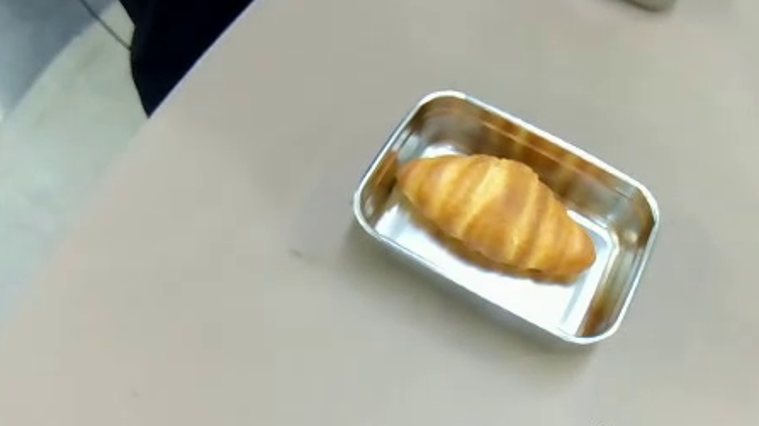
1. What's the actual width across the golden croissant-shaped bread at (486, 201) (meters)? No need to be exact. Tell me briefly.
Maybe 0.07 m.
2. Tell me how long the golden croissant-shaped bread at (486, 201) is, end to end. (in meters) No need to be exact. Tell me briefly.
It's 0.13 m long.
